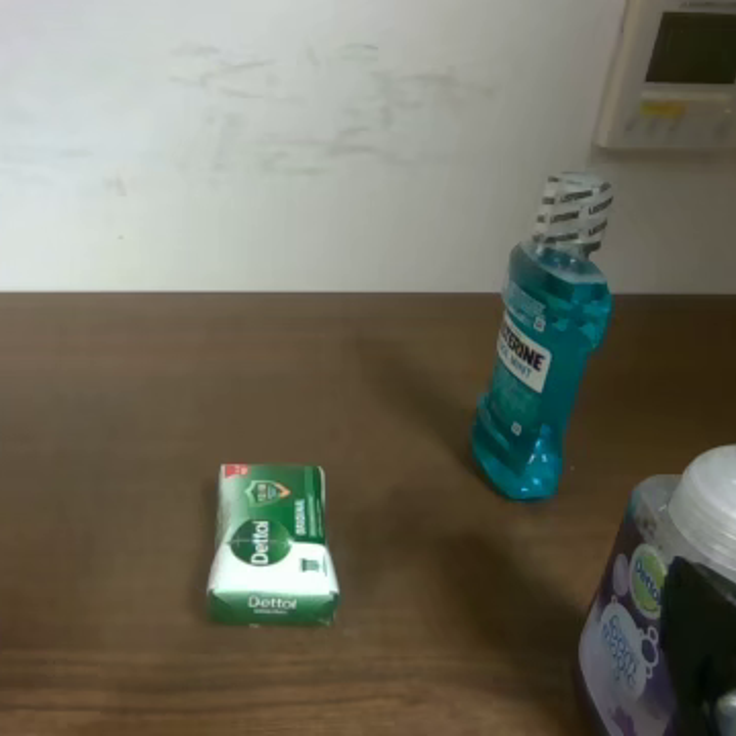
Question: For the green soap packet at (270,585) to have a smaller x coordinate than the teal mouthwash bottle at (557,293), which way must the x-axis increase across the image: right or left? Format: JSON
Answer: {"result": "right"}

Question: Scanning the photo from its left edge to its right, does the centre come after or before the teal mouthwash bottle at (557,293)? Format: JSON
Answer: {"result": "before"}

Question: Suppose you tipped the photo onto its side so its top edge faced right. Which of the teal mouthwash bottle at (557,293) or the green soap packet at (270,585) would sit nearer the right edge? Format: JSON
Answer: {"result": "the teal mouthwash bottle"}

